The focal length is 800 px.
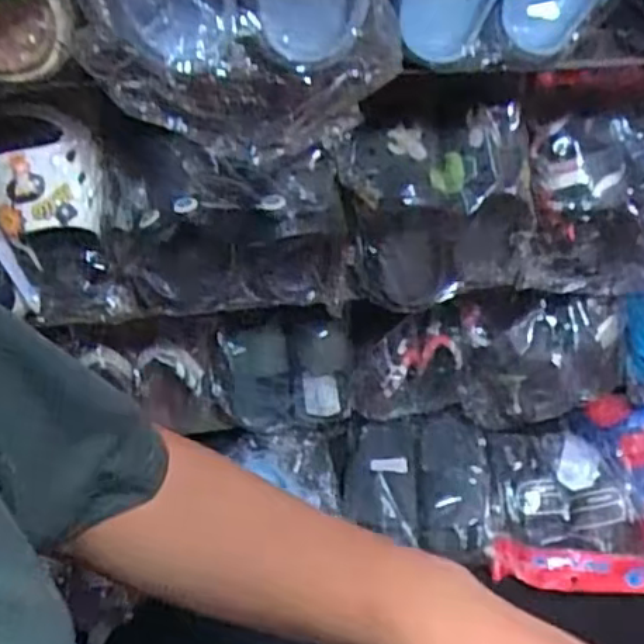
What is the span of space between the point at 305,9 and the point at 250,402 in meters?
0.500

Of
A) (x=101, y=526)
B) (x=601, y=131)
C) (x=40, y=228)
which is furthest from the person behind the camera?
(x=601, y=131)

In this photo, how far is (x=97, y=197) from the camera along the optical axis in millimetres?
649

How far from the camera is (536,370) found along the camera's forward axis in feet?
2.945

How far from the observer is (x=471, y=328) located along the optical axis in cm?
89.3

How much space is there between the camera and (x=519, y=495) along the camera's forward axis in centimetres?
92.4

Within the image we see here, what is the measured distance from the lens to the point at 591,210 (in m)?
0.696

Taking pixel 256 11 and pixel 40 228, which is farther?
pixel 40 228

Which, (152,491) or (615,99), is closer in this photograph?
(152,491)

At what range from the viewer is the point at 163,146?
2.101 feet

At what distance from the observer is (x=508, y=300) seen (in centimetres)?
88.5

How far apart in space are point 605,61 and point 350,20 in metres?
0.199

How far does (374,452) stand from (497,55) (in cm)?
54.2

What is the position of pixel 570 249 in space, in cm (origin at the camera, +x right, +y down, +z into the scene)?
(22.8, -6.7, 72.4)

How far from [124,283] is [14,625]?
0.428 meters

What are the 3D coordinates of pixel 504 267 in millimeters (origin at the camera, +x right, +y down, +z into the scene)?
(166, -50, 721)

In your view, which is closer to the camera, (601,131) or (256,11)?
(256,11)

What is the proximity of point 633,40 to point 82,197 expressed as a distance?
44.6cm

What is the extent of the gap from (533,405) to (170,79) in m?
0.598

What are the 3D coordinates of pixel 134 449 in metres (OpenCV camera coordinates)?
(-0.099, 0.067, 0.429)

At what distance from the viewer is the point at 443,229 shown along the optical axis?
685 millimetres

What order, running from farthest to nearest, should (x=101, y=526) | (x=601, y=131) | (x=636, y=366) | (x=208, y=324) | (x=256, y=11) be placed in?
(x=636, y=366)
(x=208, y=324)
(x=601, y=131)
(x=256, y=11)
(x=101, y=526)

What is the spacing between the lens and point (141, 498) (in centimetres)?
43.0
